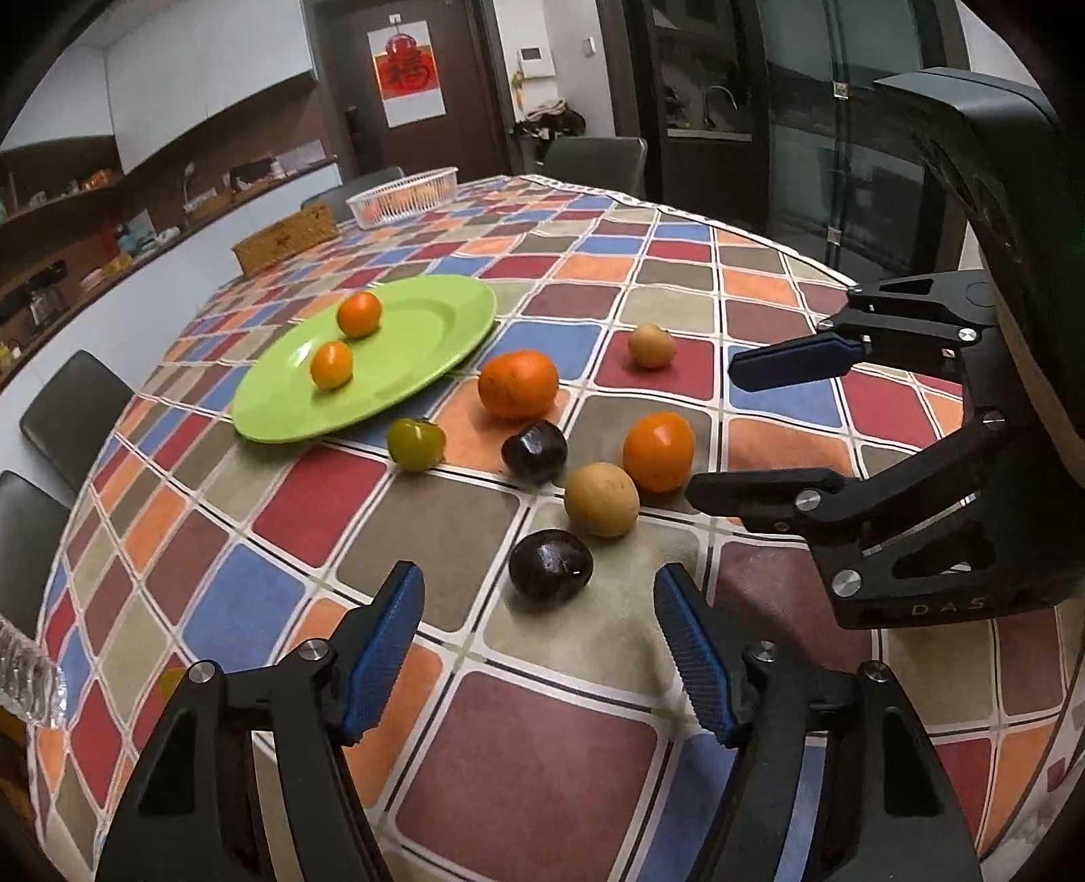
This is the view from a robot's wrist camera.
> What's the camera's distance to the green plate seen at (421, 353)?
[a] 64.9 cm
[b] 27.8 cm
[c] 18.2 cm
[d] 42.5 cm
[b]
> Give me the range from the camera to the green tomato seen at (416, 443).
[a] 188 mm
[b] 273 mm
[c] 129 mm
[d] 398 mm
[a]
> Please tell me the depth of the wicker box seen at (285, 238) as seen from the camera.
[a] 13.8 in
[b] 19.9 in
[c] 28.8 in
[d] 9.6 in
[c]
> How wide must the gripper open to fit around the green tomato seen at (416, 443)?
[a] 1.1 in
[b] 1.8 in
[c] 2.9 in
[a]
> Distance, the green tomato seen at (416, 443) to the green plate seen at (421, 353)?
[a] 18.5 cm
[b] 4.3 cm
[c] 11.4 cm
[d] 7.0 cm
[c]
